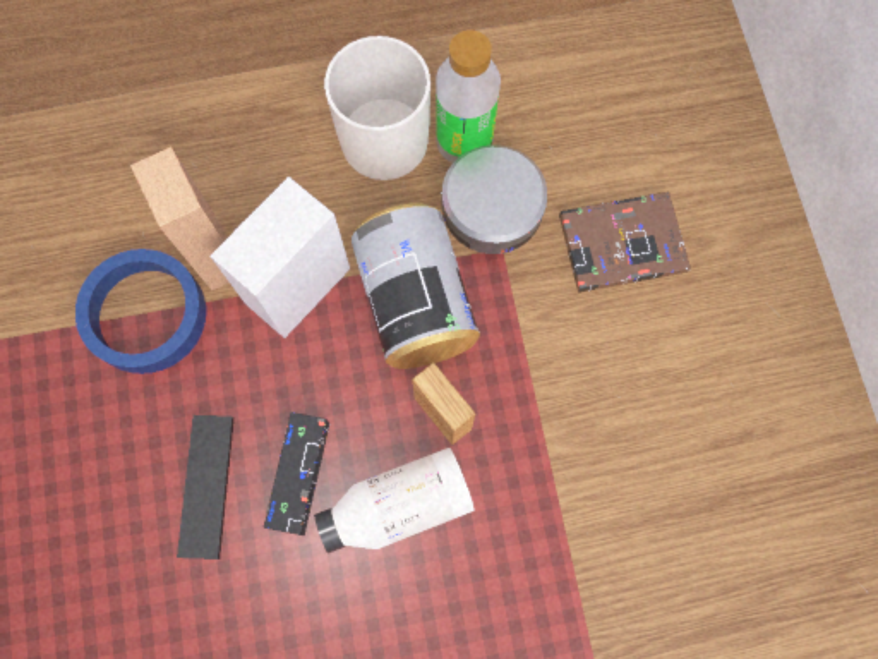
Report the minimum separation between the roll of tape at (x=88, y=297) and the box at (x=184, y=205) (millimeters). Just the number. 7
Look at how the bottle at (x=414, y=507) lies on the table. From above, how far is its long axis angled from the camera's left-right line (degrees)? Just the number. 21
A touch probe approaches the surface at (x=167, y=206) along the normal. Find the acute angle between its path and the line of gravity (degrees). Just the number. 0
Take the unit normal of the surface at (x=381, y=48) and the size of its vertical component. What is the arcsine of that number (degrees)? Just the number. 1
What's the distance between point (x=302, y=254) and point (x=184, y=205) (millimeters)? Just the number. 85
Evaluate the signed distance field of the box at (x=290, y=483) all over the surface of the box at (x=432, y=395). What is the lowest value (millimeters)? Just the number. 69
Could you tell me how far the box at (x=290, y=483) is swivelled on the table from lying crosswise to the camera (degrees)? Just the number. 79
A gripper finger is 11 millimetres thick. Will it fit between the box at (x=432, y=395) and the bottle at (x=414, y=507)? Nope
